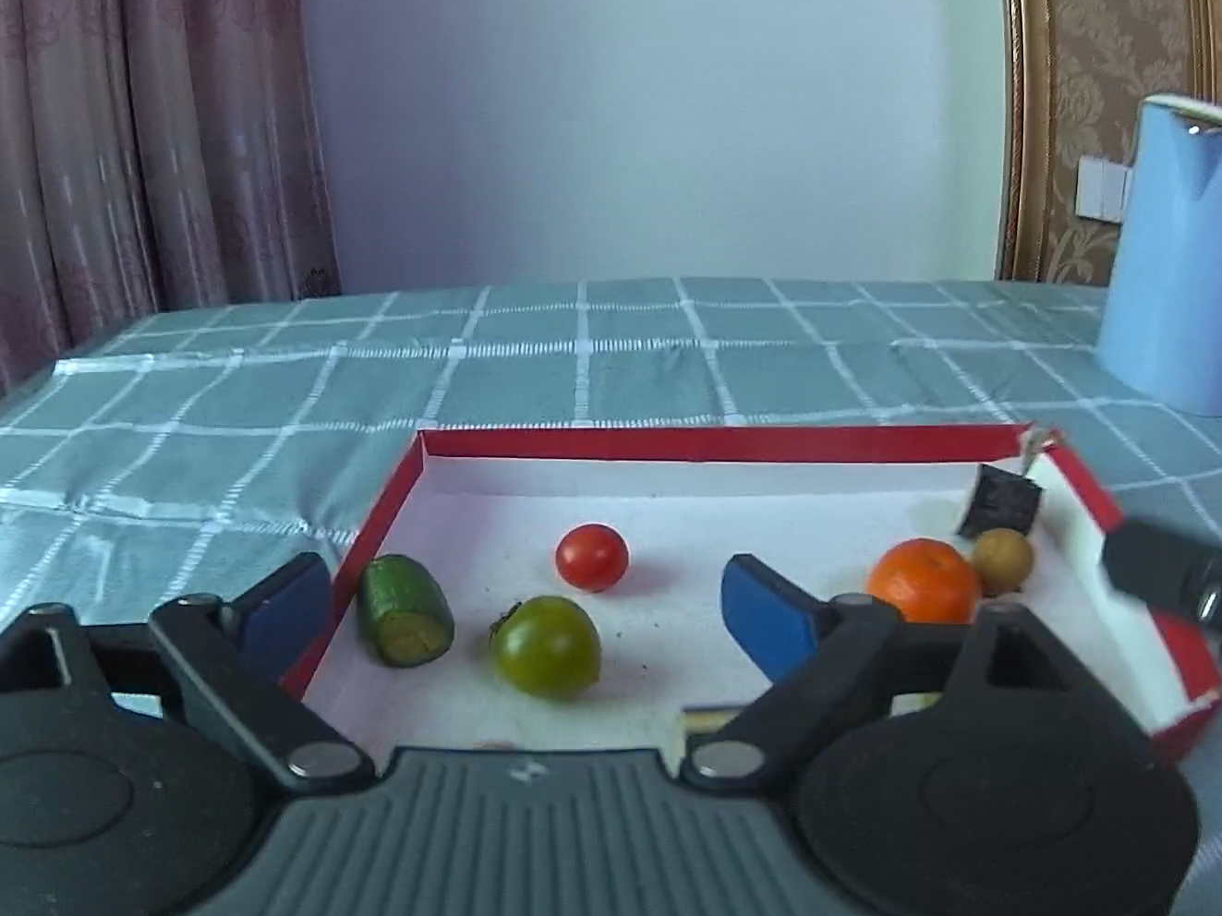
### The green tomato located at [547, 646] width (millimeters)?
I'd estimate 37 mm.

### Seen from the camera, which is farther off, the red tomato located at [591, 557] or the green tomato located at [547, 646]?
The red tomato is the more distant one.

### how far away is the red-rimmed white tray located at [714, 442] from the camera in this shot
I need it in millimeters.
About 311 mm.

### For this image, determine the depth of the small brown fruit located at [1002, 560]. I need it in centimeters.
It's about 22.5 cm away.

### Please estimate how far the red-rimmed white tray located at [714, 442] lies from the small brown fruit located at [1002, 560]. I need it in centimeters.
Around 14.3 cm.

